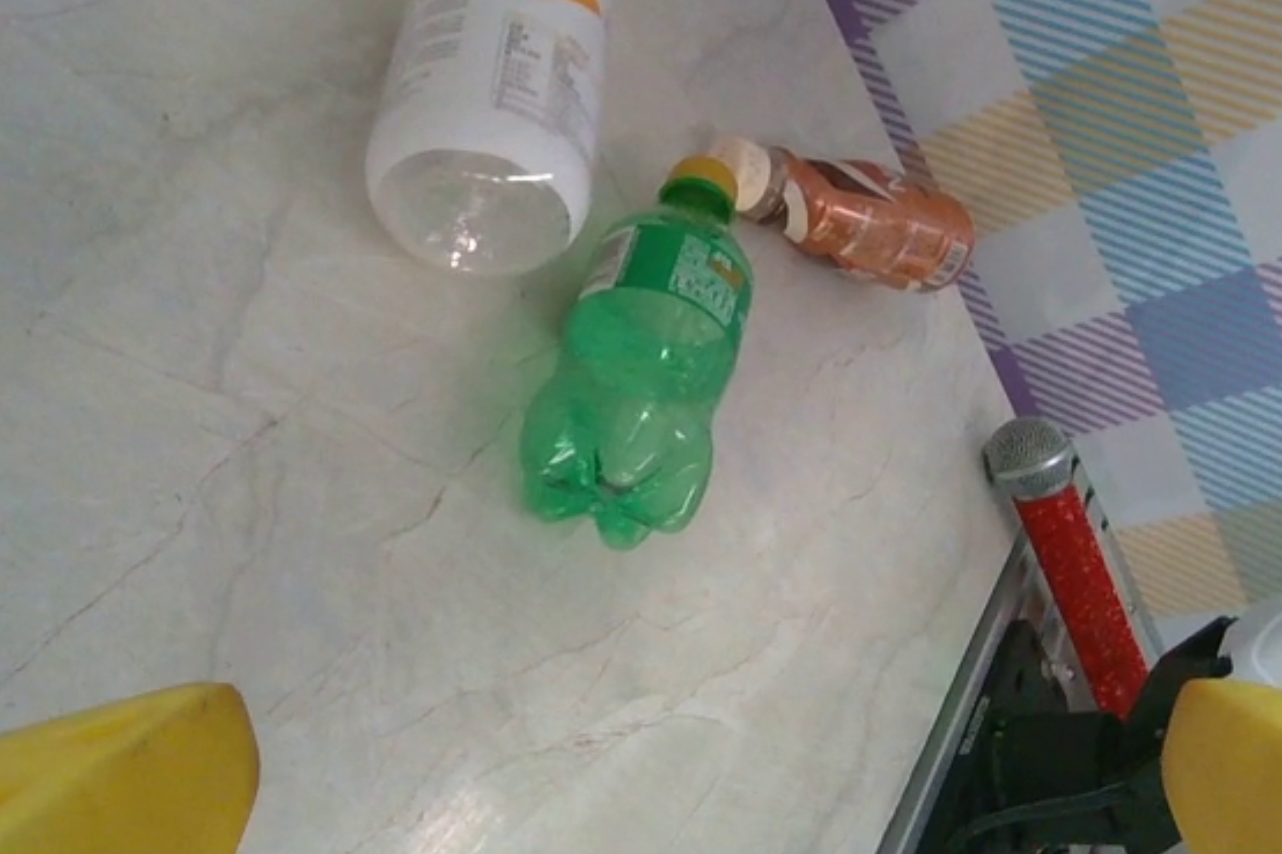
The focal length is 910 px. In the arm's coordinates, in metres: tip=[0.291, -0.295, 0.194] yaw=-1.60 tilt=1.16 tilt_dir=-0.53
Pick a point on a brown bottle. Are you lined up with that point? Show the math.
Brown bottle: at (887, 230)
Where the gripper would land, going straight down: (116, 801)
Offset right in the image ≈ 0.259 m
Offset up in the image ≈ 0.269 m
Image right, in the arm's axes = (cos(yaw), sin(yaw)) = (cos(-1.60), sin(-1.60)) = (-0.029, -1.000)
Image up, in the arm's axes = (-sin(yaw), cos(yaw)) = (1.000, -0.029)
Move = offset right · image right + offset up · image up = 0.259 · (-0.029, -1.000) + 0.269 · (1.000, -0.029) = (0.261, -0.267) m
New position = tip + move = (0.291, -0.295) + (0.261, -0.267) = (0.552, -0.562) m
Length of the move = √(0.261² + (-0.267)²) = 0.373 m
Lined up (within 0.02 m)? 0.373 ≥ 0.02, so no
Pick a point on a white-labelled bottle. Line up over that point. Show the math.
White-labelled bottle: at (480, 149)
Where the gripper would land, going straight down: (116, 801)
Offset right in the image ≈ 0.024 m
Offset up in the image ≈ 0.159 m
Image right, in the arm's axes = (cos(yaw), sin(yaw)) = (cos(-1.60), sin(-1.60)) = (-0.029, -1.000)
Image up, in the arm's axes = (-sin(yaw), cos(yaw)) = (1.000, -0.029)
Move = offset right · image right + offset up · image up = 0.024 · (-0.029, -1.000) + 0.159 · (1.000, -0.029) = (0.158, -0.029) m
New position = tip + move = (0.291, -0.295) + (0.158, -0.029) = (0.449, -0.324) m
Length of the move = √(0.158² + (-0.029)²) = 0.161 m
Lined up already (within 0.02 m)? 0.161 ≥ 0.02, so no
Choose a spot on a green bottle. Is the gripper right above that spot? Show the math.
Green bottle: at (614, 443)
Where the gripper would land, going straight down: (116, 801)
Offset right in the image ≈ 0.091 m
Offset up in the image ≈ 0.100 m
Image right, in the arm's axes = (cos(yaw), sin(yaw)) = (cos(-1.60), sin(-1.60)) = (-0.029, -1.000)
Image up, in the arm's axes = (-sin(yaw), cos(yaw)) = (1.000, -0.029)
Move = offset right · image right + offset up · image up = 0.091 · (-0.029, -1.000) + 0.100 · (1.000, -0.029) = (0.097, -0.094) m
New position = tip + move = (0.291, -0.295) + (0.097, -0.094) = (0.388, -0.389) m
Length of the move = √(0.097² + (-0.094)²) = 0.135 m
Lined up (within 0.02 m)? 0.135 ≥ 0.02, so no
